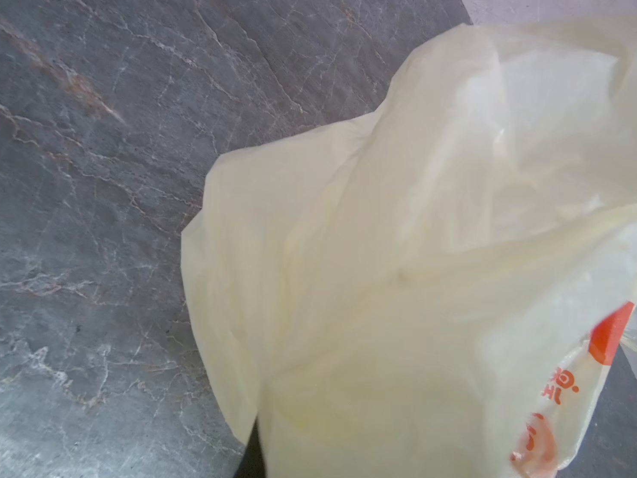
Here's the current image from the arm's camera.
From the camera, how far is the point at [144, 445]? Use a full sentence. In camera coordinates, the point at [144, 445] has a depth of 0.146 m.
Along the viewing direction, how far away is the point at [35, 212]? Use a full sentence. Relative to the camera, the point at [35, 212] sits at a depth of 0.122 m.
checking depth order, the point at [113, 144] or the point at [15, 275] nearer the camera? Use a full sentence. Between the point at [15, 275] and the point at [113, 144], the nearer to the camera turns out to be the point at [15, 275].
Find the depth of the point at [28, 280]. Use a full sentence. The estimated depth of the point at [28, 280] from the camera is 0.120 m.
